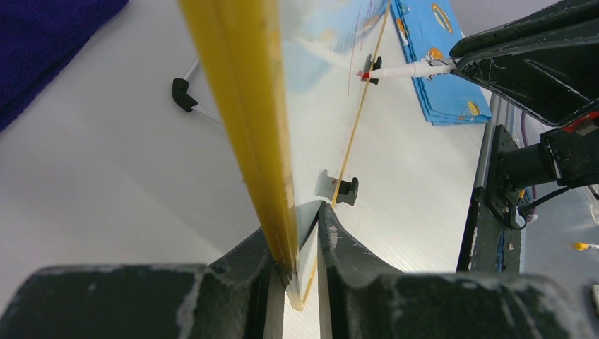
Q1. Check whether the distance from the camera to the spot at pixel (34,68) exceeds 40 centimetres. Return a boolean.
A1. false

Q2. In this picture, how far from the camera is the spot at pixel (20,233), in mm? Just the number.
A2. 158

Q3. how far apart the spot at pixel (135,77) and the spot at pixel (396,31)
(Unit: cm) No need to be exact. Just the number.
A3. 37

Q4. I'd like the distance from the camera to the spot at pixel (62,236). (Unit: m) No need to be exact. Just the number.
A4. 0.17

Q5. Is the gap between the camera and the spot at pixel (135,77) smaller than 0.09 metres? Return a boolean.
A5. false

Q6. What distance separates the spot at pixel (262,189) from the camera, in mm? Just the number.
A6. 68

